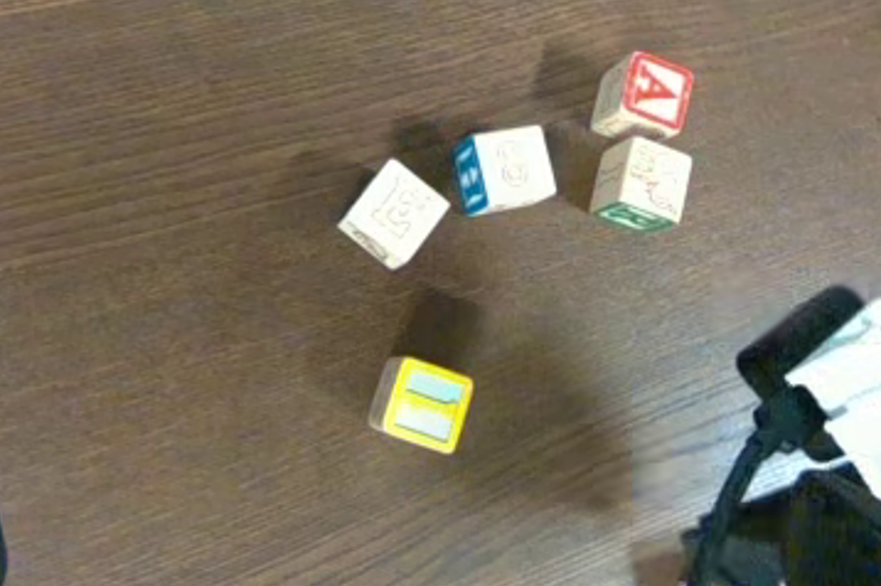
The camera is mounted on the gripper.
- If the picture were flipped upside down, would the red-and-white cube @ column 645, row 92 be below the yellow-faced cube @ column 424, row 402?
- yes
- If a strip of tape covers one side edge of the picture far enough to hide the red-and-white cube @ column 645, row 92 but not the yellow-faced cube @ column 424, row 402, which edge is it on: left or right?
- right
- When swapping the yellow-faced cube @ column 424, row 402 and the red-and-white cube @ column 645, row 92, which object travels toward the right of the frame: the yellow-faced cube @ column 424, row 402 or the red-and-white cube @ column 645, row 92?
- the yellow-faced cube
- If the image is covered over from the top downward, is the yellow-faced cube @ column 424, row 402 hidden before the red-and-white cube @ column 645, row 92?
- no
